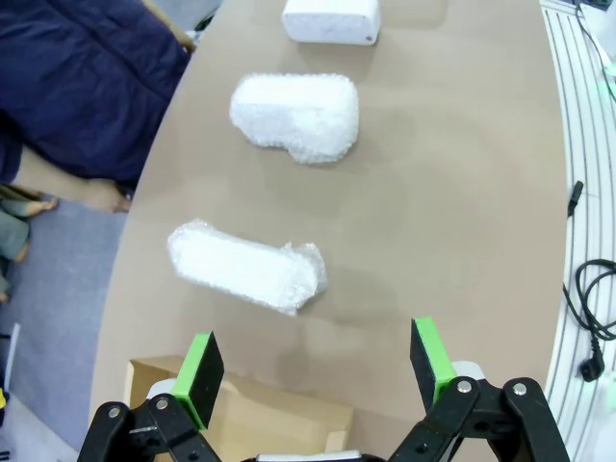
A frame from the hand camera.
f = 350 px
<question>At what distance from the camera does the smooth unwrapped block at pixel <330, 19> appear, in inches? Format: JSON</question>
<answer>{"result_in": 16.5}</answer>
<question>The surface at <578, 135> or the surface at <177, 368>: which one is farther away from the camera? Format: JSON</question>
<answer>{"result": "surface at <578, 135>"}</answer>
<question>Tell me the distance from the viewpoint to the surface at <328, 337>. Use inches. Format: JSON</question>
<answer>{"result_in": 14.9}</answer>
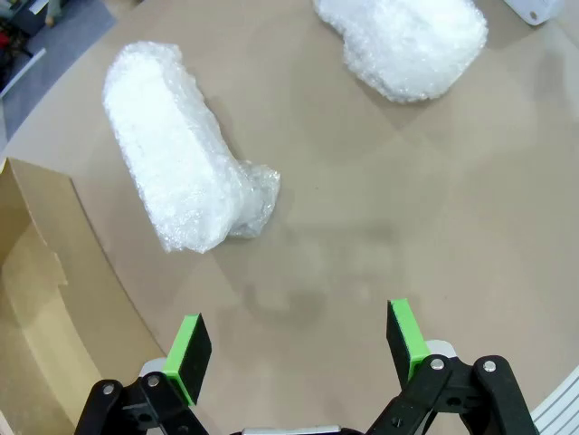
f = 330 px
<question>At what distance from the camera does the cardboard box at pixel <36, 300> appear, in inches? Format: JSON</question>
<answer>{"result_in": 11.2}</answer>
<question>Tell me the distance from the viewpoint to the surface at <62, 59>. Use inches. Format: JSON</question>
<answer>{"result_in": 61.4}</answer>
